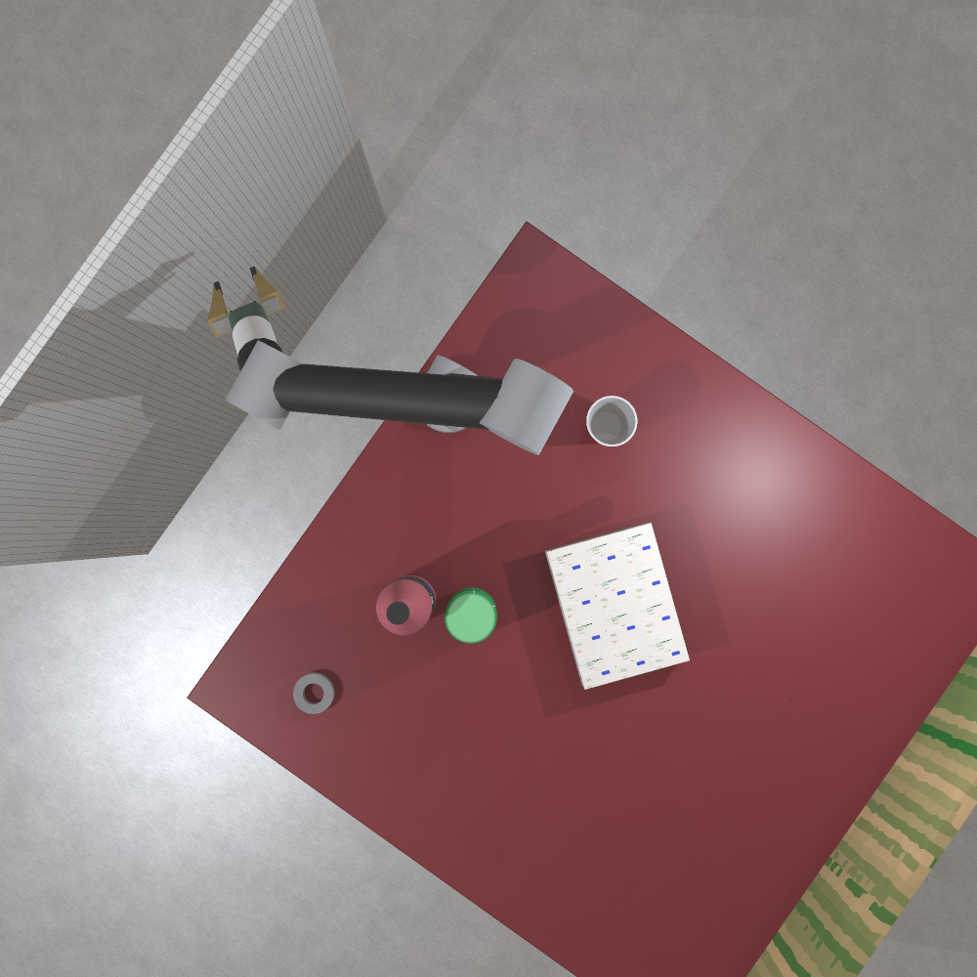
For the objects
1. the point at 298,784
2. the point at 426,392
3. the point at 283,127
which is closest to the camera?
the point at 426,392

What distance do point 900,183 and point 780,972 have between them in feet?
5.974

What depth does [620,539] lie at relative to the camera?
1.938 metres

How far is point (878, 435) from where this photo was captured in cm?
293.0

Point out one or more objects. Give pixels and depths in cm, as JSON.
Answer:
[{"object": "box", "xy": [616, 606], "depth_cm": 193.6}]

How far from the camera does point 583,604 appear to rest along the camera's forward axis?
1.936 meters

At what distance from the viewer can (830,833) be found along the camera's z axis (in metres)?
1.990

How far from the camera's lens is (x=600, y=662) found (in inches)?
76.11

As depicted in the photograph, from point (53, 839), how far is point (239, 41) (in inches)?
72.43

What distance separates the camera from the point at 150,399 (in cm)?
218.9

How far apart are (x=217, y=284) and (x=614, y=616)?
0.752m

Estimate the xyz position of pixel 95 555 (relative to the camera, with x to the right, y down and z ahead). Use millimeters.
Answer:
(-757, 129, 2512)

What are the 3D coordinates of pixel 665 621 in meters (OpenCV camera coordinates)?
(0.263, 0.198, 1.935)

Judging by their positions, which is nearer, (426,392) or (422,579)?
(426,392)

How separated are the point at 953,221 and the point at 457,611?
5.638 feet

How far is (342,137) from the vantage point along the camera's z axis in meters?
2.220

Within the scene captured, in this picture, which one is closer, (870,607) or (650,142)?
(870,607)

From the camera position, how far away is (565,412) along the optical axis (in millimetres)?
2008
